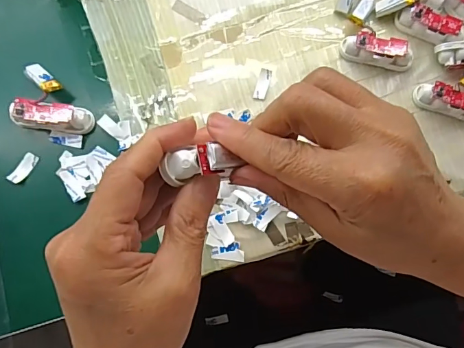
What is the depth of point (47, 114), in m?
0.315
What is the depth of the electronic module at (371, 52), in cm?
34.9
